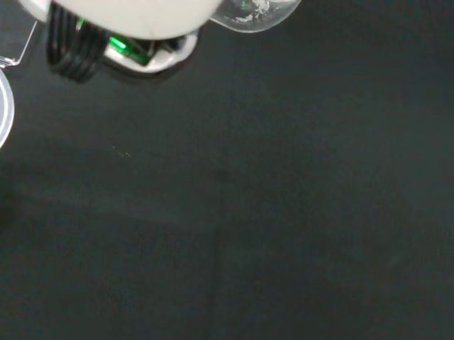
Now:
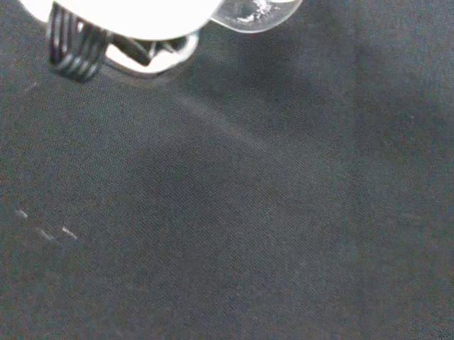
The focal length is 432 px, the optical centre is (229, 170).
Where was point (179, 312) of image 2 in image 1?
[165, 182]
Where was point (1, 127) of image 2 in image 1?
[107, 118]
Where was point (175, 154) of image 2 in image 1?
[165, 134]
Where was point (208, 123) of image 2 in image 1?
[177, 125]
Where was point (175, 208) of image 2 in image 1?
[165, 151]
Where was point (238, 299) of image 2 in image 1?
[185, 182]
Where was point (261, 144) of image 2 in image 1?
[196, 134]
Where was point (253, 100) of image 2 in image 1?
[194, 119]
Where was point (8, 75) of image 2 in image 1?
[108, 101]
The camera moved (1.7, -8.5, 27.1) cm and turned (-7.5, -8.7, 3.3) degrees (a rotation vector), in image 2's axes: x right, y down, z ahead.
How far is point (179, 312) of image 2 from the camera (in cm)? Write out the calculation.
In image 1: (165, 182)
Lens distortion: small
Corrected for the turn = (165, 182) rotated by (7.5, 8.7, -3.3) degrees = (230, 127)
Disparity in y = 127 - 312 = -185 px
Pixels from centre = 127 - 170 = -43 px
Depth = (focal length * move down - pixels from centre * move ahead) / disparity = (432 * (-8.5) - (-43) * 27.1) / (-185) = (-3672 - (-1165.3)) / (-185) = -2506.7 / (-185) = 13.5 cm
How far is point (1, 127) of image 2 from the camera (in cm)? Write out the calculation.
In image 1: (107, 118)
Lens distortion: small
Corrected for the turn = (107, 118) rotated by (7.5, 8.7, -3.3) degrees = (169, 67)
Disparity in x = 169 - 1 = 168 px
Pixels from centre = 169 - 229 = -60 px
Depth = (focal length * move right - pixels from centre * move ahead) / disparity = (432 * 1.7 - (-60) * 27.1) / 168 = (734.4 - (-1626)) / 168 = 2360.4 / 168 = 14.1 cm
